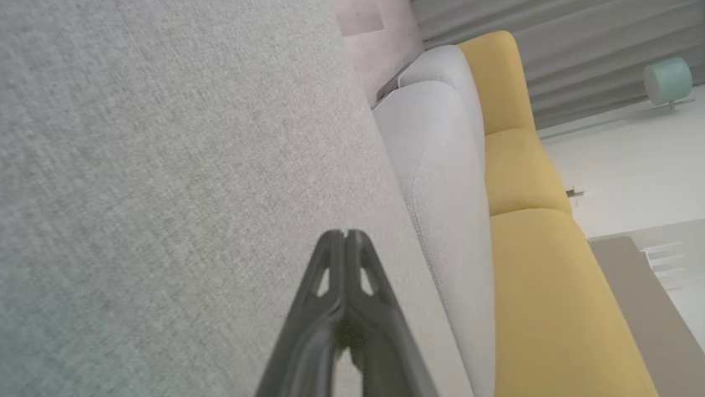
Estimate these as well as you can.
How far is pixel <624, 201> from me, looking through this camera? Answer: 81.4in.
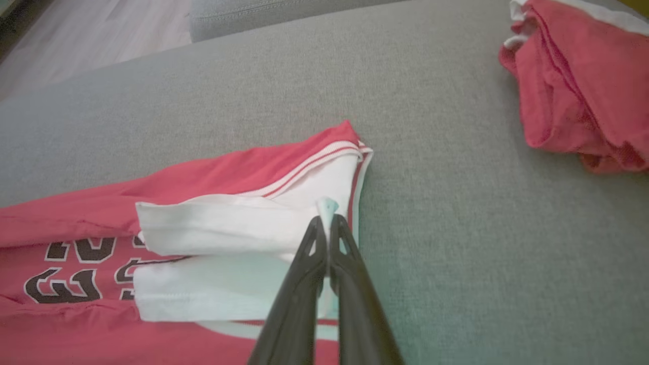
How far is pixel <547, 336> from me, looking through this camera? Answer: 5.5in.
